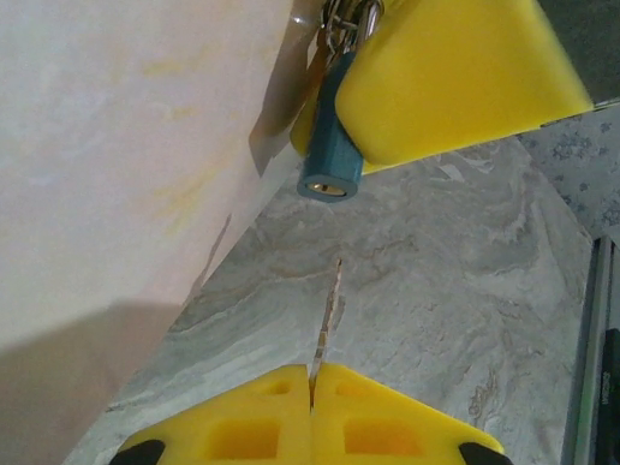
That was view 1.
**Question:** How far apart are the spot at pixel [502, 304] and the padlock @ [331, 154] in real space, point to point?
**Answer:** 35.3 centimeters

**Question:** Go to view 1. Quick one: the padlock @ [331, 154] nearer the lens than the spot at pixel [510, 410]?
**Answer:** yes

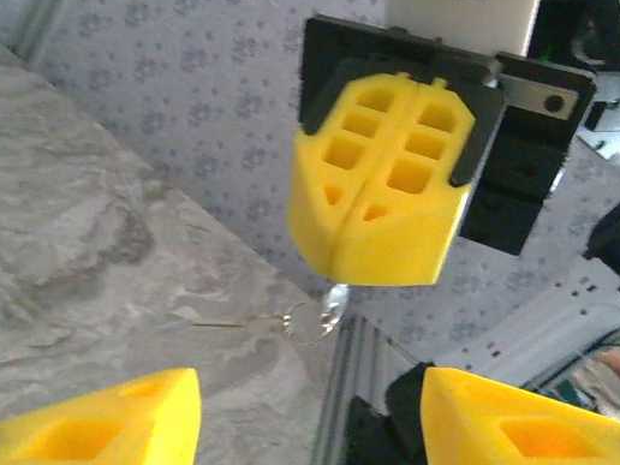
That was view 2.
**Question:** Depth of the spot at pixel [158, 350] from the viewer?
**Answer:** 48.1 centimeters

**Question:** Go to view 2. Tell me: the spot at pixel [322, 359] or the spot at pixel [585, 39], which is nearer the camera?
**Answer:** the spot at pixel [585, 39]

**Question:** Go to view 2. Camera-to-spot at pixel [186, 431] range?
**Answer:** 8.7 centimeters

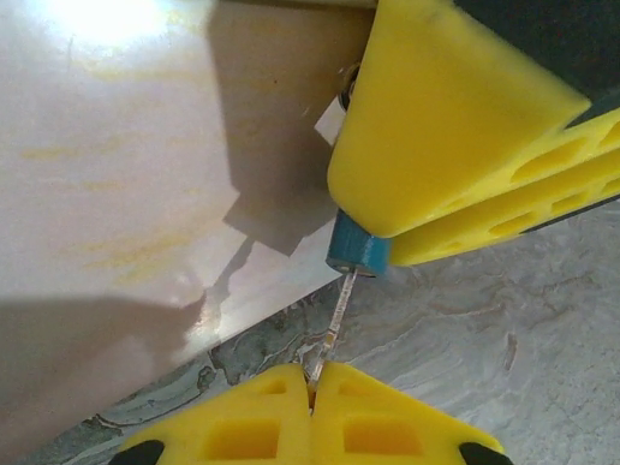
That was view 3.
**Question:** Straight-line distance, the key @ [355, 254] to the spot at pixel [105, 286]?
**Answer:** 4.7 centimeters

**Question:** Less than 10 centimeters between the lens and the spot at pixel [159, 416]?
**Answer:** no

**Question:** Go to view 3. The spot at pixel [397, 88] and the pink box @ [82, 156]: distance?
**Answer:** 4.8 centimeters

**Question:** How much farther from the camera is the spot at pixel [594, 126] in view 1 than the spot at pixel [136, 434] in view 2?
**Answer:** 56.2 centimeters

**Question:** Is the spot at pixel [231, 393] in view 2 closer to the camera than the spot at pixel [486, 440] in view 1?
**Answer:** no

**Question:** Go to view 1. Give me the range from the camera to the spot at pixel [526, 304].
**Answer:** 42.2 centimeters

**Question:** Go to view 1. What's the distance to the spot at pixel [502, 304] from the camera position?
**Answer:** 39.4 centimeters

